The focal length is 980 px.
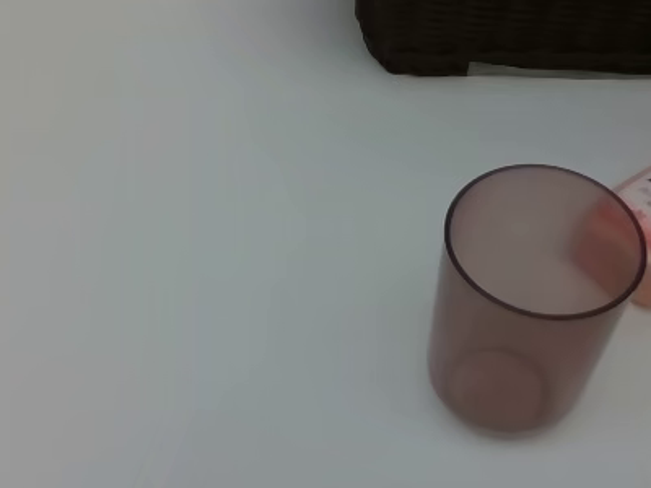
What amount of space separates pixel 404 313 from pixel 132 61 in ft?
0.707

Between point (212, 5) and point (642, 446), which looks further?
point (212, 5)

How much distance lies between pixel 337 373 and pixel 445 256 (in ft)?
0.317

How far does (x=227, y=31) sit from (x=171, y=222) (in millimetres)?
142

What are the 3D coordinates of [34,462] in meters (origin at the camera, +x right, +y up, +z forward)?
(-0.112, -0.084, 0.380)

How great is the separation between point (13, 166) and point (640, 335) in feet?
0.989

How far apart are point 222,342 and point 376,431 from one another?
0.077 metres

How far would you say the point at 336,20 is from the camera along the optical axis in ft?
1.839

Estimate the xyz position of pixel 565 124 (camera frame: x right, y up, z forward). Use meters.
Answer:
(0.122, 0.061, 0.507)

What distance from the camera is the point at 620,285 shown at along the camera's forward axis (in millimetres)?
331

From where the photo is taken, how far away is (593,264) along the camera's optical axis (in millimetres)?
355

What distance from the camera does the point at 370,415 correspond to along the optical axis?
396 mm

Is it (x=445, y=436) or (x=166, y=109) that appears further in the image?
(x=166, y=109)

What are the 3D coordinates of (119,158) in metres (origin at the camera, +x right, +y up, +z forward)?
(-0.101, 0.042, 0.487)

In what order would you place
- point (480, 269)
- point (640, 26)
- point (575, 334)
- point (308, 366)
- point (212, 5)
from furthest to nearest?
1. point (212, 5)
2. point (640, 26)
3. point (308, 366)
4. point (480, 269)
5. point (575, 334)

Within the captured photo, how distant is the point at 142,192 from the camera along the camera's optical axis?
47.3 centimetres

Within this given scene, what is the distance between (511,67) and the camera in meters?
0.526

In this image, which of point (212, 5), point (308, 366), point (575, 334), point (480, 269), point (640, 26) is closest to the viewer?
point (575, 334)

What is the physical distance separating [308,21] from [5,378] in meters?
0.266

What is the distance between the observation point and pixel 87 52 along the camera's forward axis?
0.538m

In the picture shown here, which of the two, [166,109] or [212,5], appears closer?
[166,109]

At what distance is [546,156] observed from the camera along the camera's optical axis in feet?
1.616

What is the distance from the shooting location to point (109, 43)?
0.544 m
